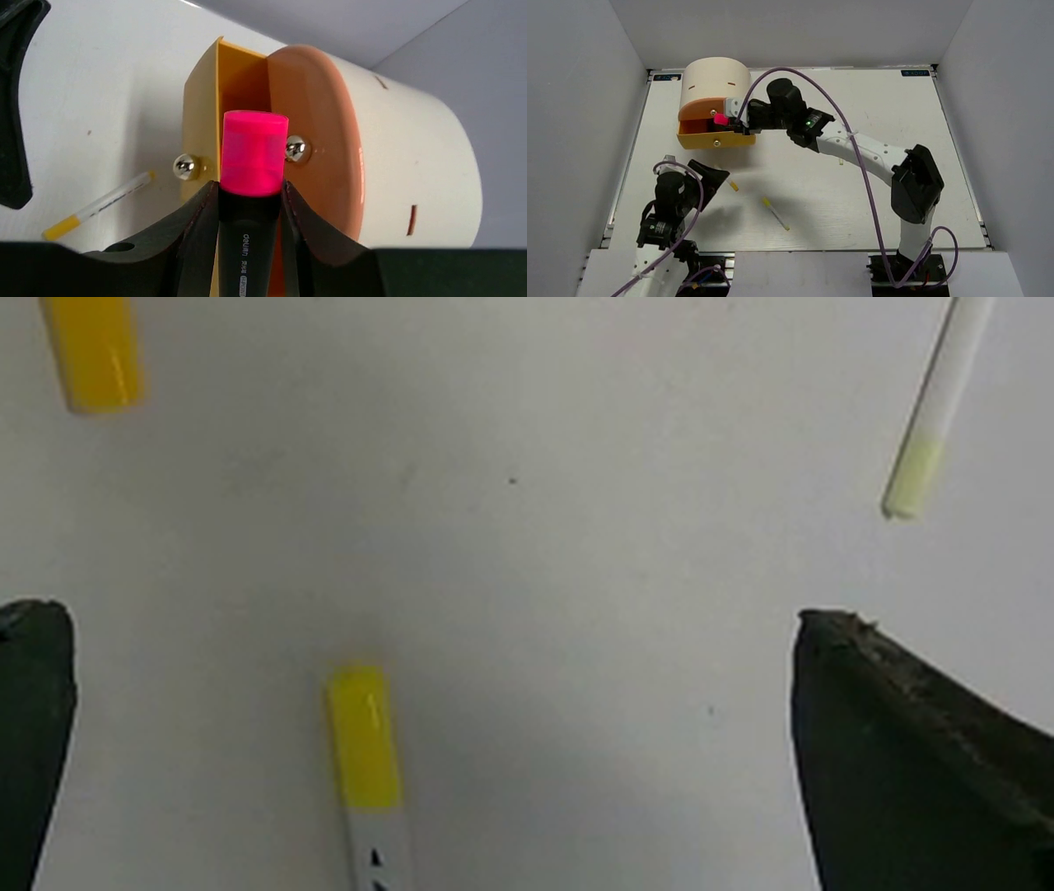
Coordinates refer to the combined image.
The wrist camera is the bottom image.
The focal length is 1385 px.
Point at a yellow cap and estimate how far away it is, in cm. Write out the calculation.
Location: (367, 742)
Edge pixels: (350, 666), (374, 808)
Apparent span = √((374 − 350)² + (808 − 666)²) = 144 px
True span ≈ 3.3 cm
Depth = focal length × true span / apparent span = 1385 × 3.3 / 144 = 31.7 cm
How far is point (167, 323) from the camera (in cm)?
25.1
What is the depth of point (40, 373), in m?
0.233
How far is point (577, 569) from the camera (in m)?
0.364
